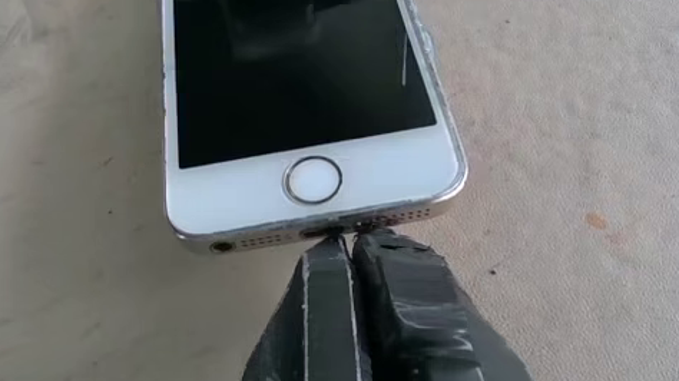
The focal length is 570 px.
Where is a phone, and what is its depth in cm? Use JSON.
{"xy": [308, 128], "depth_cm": 11.0}
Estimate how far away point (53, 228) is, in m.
0.130
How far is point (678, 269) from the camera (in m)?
0.112
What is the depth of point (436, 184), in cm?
10.4
